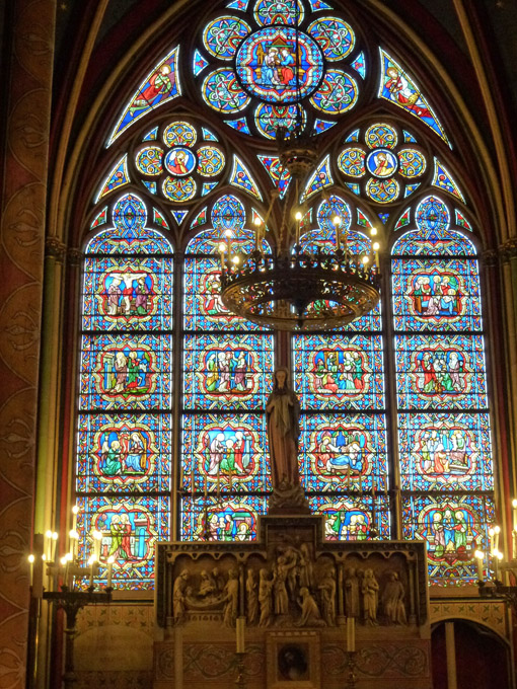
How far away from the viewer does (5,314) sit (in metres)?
9.10

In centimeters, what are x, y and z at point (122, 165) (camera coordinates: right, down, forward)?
(-246, -322, 2077)

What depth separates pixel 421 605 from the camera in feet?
53.8

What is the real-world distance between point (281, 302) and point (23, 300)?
239 inches

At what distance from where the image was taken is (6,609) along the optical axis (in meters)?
8.51

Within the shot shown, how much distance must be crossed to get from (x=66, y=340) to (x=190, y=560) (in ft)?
15.3

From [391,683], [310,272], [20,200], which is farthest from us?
[391,683]

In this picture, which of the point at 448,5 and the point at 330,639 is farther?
the point at 448,5

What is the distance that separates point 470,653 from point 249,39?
37.9 ft

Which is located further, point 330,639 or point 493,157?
point 493,157

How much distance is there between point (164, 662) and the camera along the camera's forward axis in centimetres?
1571

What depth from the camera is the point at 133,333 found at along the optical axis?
64.6 ft

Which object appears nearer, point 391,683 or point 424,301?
point 391,683

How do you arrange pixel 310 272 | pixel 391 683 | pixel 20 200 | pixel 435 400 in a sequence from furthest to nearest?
pixel 435 400
pixel 391 683
pixel 310 272
pixel 20 200

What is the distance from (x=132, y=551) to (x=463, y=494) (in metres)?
5.46

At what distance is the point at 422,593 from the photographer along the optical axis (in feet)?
54.1

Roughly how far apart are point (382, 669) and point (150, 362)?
6575 millimetres

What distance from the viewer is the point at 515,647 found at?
17781mm

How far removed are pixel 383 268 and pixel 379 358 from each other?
1.70m

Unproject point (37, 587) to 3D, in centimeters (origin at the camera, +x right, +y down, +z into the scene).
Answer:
(-283, 310, 1470)

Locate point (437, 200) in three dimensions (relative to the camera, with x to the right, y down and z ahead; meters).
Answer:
(3.24, -2.62, 20.89)

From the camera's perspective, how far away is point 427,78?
20.8 metres

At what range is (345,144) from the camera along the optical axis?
2108 cm
